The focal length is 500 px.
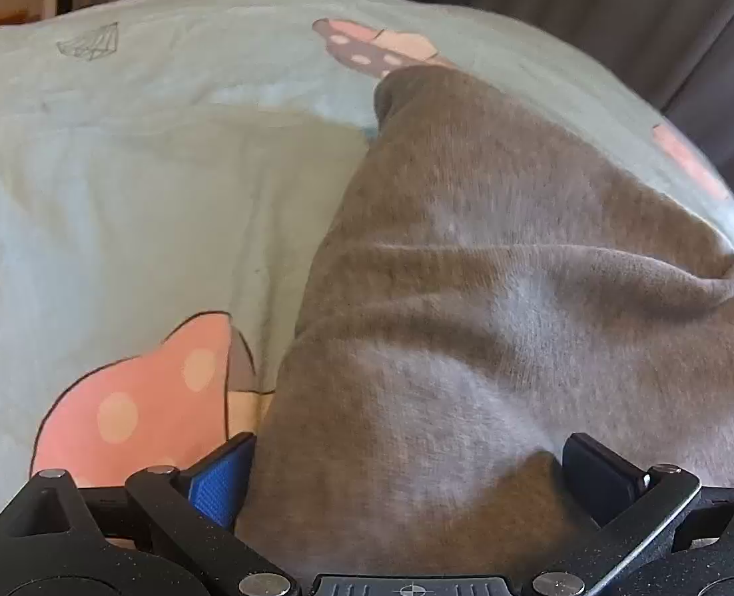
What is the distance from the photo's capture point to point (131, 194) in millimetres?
216

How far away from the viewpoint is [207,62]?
0.985ft

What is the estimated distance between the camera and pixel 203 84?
28.5 cm

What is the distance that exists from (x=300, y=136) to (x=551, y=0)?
1275 millimetres

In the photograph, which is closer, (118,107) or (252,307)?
(252,307)

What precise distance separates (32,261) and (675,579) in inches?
9.07

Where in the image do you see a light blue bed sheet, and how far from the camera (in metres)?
[75, 200], 0.203 metres

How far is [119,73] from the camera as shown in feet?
0.884

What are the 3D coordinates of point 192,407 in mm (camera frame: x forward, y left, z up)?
(168, 62, -38)

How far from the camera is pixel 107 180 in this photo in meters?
0.216

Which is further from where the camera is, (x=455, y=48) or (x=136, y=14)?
(x=455, y=48)

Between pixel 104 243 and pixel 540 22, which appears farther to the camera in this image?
pixel 540 22

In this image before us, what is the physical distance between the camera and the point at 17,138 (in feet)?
0.698

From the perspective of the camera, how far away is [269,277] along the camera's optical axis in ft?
0.681

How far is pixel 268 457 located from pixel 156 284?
10.3 centimetres

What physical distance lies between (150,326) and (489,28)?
52.5 cm

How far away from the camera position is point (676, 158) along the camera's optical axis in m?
0.487

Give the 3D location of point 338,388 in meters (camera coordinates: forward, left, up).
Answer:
(0.126, 0.007, -0.023)
